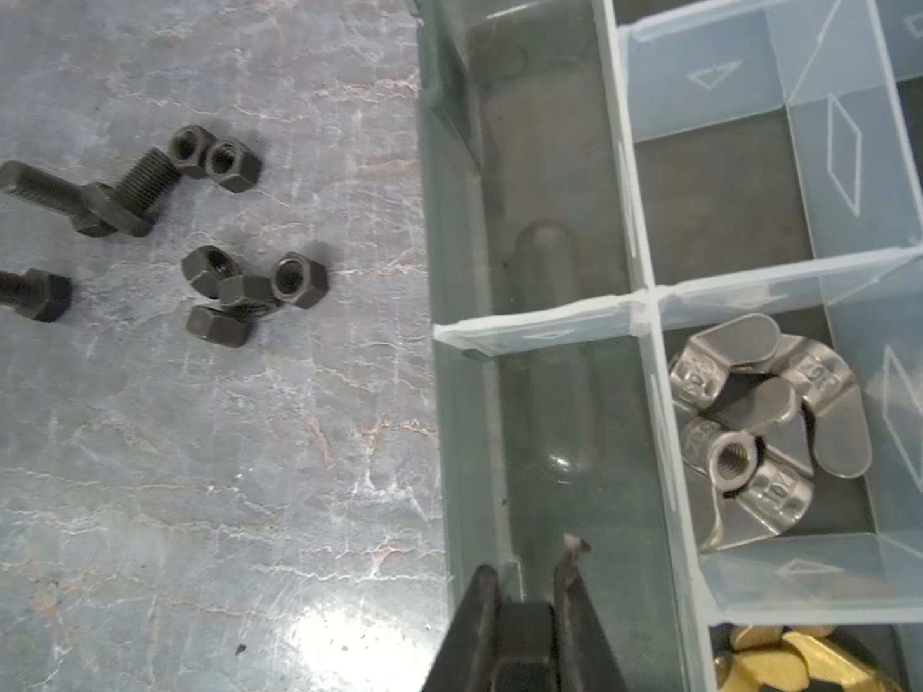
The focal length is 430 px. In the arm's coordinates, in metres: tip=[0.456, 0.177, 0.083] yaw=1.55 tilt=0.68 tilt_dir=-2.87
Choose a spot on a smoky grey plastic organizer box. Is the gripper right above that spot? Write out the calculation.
Smoky grey plastic organizer box: pixel (809, 52)
Spot straight below the gripper: (517, 590)
Offset right in the image ≈ 0.086 m
Offset up in the image ≈ 0.141 m
Image right, in the arm's axes = (cos(yaw), sin(yaw)) = (cos(1.55), sin(1.55)) = (0.021, 1.000)
Image up, in the arm's axes = (-sin(yaw), cos(yaw)) = (-1.000, 0.021)
Move = offset right · image right + offset up · image up = 0.086 · (0.021, 1.000) + 0.141 · (-1.000, 0.021) = (-0.139, 0.089) m
Target = tip + move = (0.456, 0.177) + (-0.139, 0.089) = (0.317, 0.266) m
Length of the move = √((-0.139)² + 0.089²) = 0.165 m
Lined up (within 0.02 m)? 0.165 ≥ 0.02, so no
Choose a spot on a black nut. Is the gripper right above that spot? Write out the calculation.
Black nut: pixel (301, 276)
Spot straight below the gripper: (517, 590)
Offset right in the image ≈ -0.118 m
Offset up in the image ≈ 0.098 m
Image right, in the arm's axes = (cos(yaw), sin(yaw)) = (cos(1.55), sin(1.55)) = (0.021, 1.000)
Image up, in the arm's axes = (-sin(yaw), cos(yaw)) = (-1.000, 0.021)
Move = offset right · image right + offset up · image up = -0.118 · (0.021, 1.000) + 0.098 · (-1.000, 0.021) = (-0.100, -0.116) m
Target = tip + move = (0.456, 0.177) + (-0.100, -0.116) = (0.356, 0.061) m
Length of the move = √((-0.100)² + (-0.116)²) = 0.153 m
Lined up (within 0.02 m)? 0.153 ≥ 0.02, so no
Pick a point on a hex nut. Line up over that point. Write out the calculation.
Hex nut: pixel (191, 142)
Spot straight below the gripper: (517, 590)
Offset right in the image ≈ -0.183 m
Offset up in the image ≈ 0.166 m
Image right, in the arm's axes = (cos(yaw), sin(yaw)) = (cos(1.55), sin(1.55)) = (0.021, 1.000)
Image up, in the arm's axes = (-sin(yaw), cos(yaw)) = (-1.000, 0.021)
Move = offset right · image right + offset up · image up = -0.183 · (0.021, 1.000) + 0.166 · (-1.000, 0.021) = (-0.170, -0.180) m
Target = tip + move = (0.456, 0.177) + (-0.170, -0.180) = (0.286, -0.003) m
Length of the move = √((-0.170)² + (-0.180)²) = 0.248 m
Lined up before moving (within 0.02 m)? 0.248 ≥ 0.02, so no
